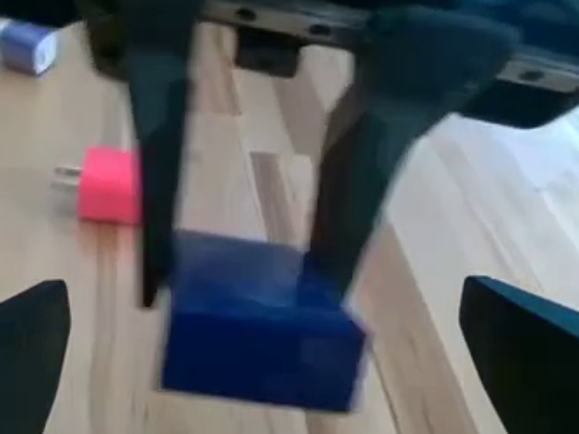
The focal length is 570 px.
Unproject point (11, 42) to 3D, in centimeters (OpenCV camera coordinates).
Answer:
(-19.5, -12.3, 37.3)

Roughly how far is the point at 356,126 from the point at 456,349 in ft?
0.72

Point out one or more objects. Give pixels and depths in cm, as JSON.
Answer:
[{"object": "block", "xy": [264, 337], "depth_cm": 9.4}]

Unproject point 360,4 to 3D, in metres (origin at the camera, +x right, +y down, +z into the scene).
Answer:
(0.018, -0.056, 0.150)

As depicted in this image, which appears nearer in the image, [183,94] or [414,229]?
[183,94]

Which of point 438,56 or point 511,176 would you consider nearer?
point 438,56

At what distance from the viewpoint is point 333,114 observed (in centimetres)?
16.7

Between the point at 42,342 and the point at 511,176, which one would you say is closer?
the point at 42,342

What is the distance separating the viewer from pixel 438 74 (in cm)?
13.5

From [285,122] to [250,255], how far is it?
1.008ft

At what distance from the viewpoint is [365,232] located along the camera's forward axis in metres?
0.14

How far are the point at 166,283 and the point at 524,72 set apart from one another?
0.358ft

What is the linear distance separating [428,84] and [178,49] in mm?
59

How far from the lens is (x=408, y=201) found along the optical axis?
0.40 m

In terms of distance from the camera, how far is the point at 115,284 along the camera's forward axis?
0.955 ft

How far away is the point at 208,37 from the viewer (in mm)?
489

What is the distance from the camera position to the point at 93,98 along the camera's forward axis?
0.39 meters

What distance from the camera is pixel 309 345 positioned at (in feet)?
0.32
